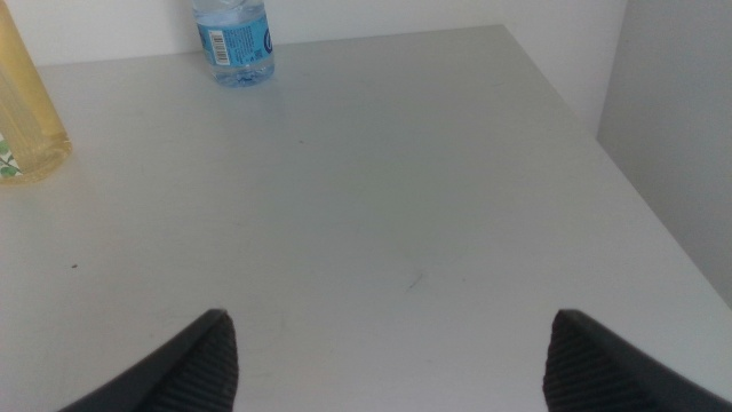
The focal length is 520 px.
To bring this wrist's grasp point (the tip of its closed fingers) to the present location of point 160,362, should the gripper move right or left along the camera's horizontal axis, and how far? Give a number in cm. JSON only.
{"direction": "left", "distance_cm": 4.2}

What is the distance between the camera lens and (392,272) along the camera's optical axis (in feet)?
1.000

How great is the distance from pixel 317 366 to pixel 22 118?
316 mm

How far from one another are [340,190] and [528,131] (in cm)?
16.5

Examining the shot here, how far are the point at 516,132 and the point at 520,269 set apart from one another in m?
0.157

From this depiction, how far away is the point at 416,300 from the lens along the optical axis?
28.7 cm

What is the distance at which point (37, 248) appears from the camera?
0.343 metres

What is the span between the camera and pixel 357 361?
0.849 ft

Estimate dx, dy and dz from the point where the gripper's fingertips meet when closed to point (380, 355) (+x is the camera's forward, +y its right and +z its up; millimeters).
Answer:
(142, 0, -44)

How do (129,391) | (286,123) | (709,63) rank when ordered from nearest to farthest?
(129,391) → (286,123) → (709,63)

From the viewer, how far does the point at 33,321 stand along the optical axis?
0.965ft

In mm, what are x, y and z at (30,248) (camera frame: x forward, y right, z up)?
(343, -222, -29)

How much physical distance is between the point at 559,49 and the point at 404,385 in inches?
21.22

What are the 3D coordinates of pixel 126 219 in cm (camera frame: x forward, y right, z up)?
(36.3, -16.8, -1.0)

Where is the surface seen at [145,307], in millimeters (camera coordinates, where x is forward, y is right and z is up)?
(297, -126, -58)

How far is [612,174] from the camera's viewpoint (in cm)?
36.7

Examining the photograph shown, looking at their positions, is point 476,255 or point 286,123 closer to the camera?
point 476,255

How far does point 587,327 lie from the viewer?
103mm

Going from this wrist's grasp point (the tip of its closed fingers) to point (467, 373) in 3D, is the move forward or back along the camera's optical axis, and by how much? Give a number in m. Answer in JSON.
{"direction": "forward", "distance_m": 0.131}

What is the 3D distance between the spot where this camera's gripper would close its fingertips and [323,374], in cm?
14.8

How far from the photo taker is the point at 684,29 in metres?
0.532

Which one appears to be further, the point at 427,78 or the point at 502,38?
the point at 502,38

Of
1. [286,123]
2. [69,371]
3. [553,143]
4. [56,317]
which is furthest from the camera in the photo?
[286,123]

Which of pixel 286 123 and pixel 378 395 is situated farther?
pixel 286 123

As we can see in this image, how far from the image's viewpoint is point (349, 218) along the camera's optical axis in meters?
0.348

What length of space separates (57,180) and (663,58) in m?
0.607

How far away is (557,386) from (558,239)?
0.220 meters
